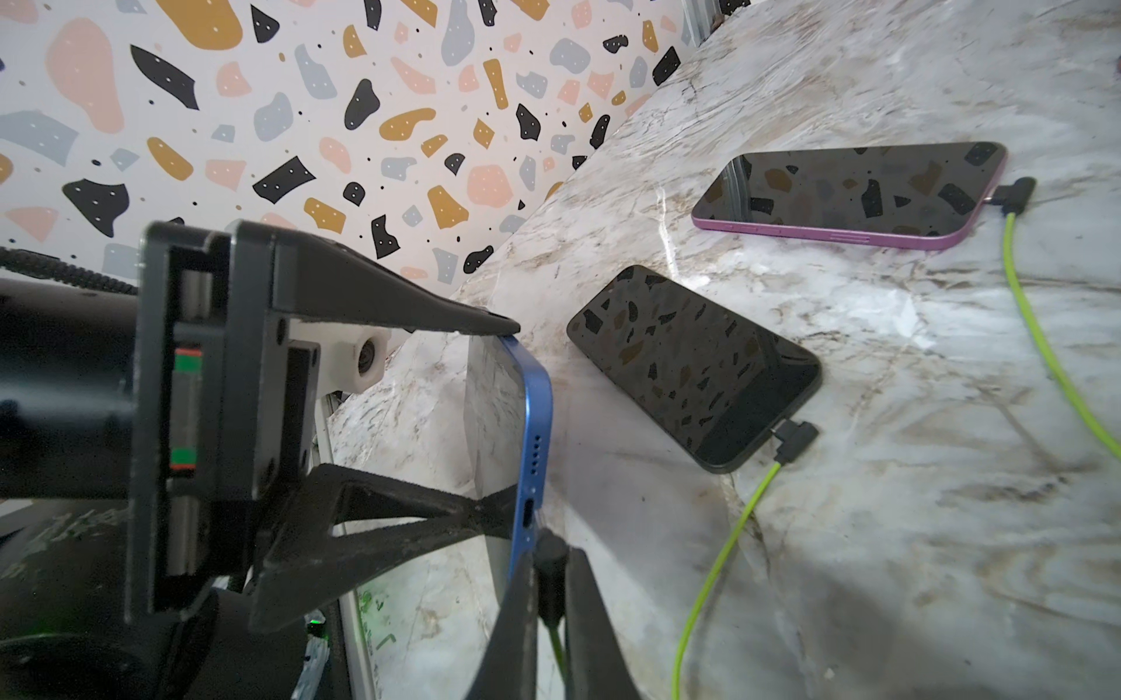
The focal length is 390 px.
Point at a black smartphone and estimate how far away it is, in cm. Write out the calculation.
Pixel: (718, 377)
Edge pixels: (642, 408), (733, 313)
Span in the image = √((733 − 642)² + (408 − 313)²) = 132 px
Real span ≈ 7.0 cm
Distance = focal length × real span / span in the image = 390 × 7.0 / 132 = 20.7 cm
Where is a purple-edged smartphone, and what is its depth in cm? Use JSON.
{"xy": [881, 195], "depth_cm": 21.3}
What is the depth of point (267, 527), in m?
0.129
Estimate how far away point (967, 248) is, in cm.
18.2
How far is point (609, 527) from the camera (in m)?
0.186
